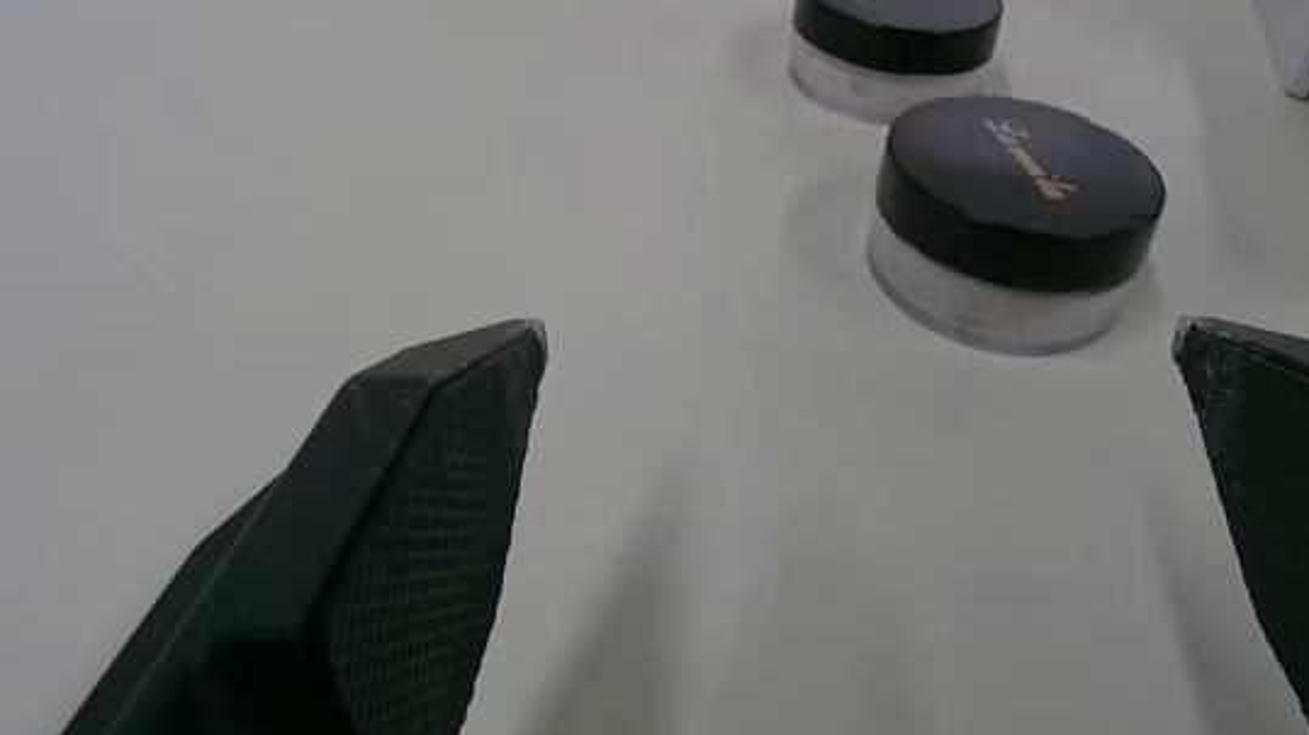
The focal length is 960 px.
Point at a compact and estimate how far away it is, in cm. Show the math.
Position in the image: (1018, 215)
Edges: (876, 192), (1145, 260)
Span in the image = √((1145 − 876)² + (260 − 192)²) = 277 px
Actual span ≈ 5.0 cm
Depth = focal length × actual span / span in the image = 960 × 5.0 / 277 = 17.3 cm
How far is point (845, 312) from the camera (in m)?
0.180
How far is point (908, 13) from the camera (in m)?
0.234
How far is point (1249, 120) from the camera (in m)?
0.259
